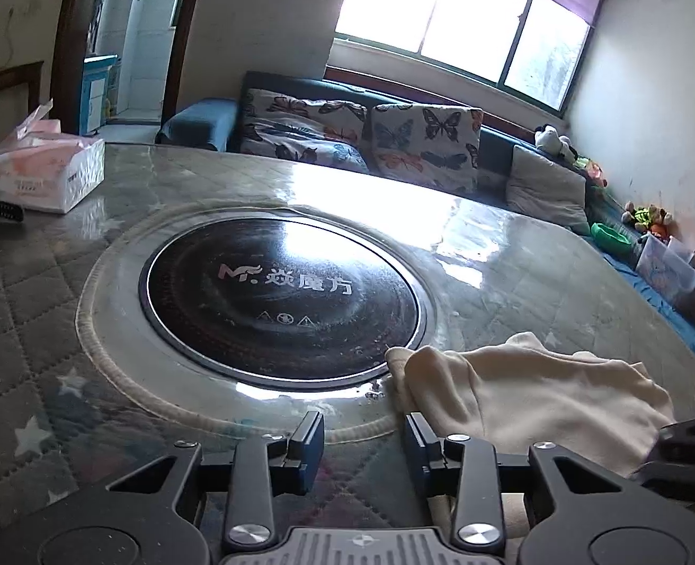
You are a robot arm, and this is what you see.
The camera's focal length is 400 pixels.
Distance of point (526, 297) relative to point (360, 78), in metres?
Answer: Approximately 2.262m
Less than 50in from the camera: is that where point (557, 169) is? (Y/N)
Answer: N
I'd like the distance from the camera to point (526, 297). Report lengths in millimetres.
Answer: Approximately 403mm
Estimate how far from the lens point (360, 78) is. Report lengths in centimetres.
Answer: Approximately 224.6cm
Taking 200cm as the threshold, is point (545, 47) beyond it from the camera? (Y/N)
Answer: Y
